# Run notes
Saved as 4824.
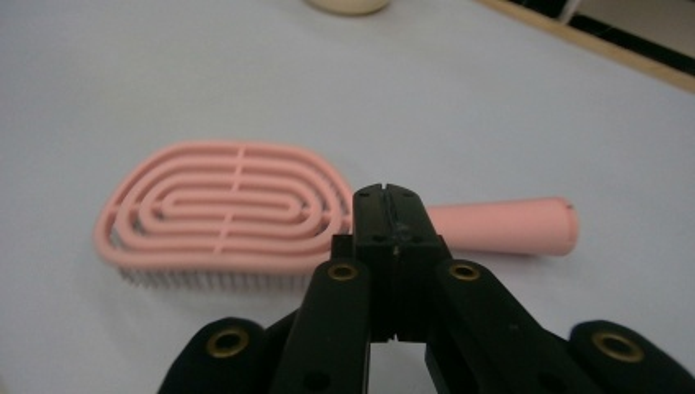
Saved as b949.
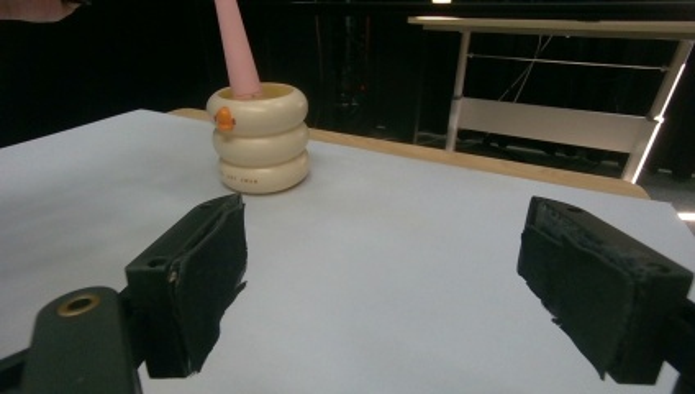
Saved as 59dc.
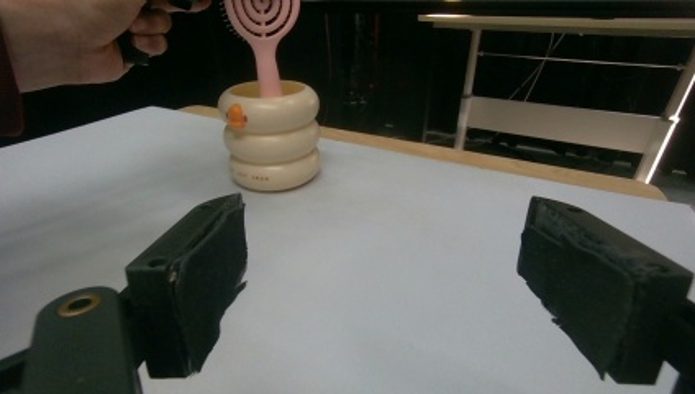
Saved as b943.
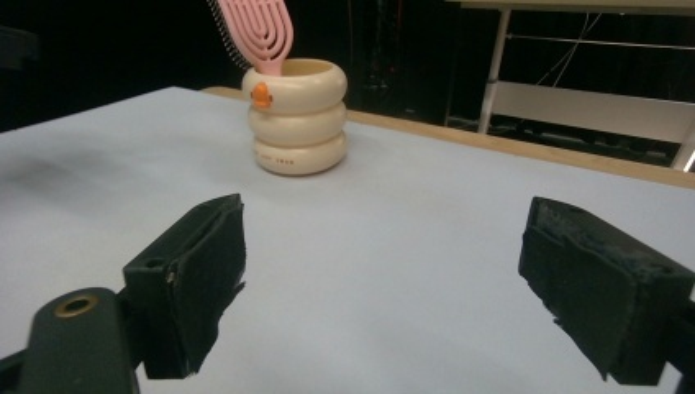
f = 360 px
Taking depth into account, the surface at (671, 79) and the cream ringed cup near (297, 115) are 1899 mm apart.
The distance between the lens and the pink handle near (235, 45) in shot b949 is 348 mm.
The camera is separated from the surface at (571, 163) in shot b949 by 1884 mm.
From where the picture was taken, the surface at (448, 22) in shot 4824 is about 378 mm away.
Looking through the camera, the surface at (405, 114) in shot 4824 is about 268 mm away.
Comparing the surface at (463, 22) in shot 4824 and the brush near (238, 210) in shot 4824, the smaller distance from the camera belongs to the brush near (238, 210) in shot 4824.
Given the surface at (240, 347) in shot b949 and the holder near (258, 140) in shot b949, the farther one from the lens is the holder near (258, 140) in shot b949.
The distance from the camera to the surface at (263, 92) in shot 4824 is 267 mm.
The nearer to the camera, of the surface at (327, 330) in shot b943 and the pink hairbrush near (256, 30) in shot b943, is the surface at (327, 330) in shot b943.
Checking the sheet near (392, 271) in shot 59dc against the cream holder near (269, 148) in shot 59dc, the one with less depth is the sheet.
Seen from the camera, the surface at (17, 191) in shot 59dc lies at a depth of 383 mm.
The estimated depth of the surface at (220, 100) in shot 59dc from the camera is 355 mm.
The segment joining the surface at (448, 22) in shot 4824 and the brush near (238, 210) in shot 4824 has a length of 330 mm.
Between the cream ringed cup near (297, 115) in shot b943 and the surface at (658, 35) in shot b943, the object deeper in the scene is the surface at (658, 35) in shot b943.
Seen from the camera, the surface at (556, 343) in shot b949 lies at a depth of 217 mm.
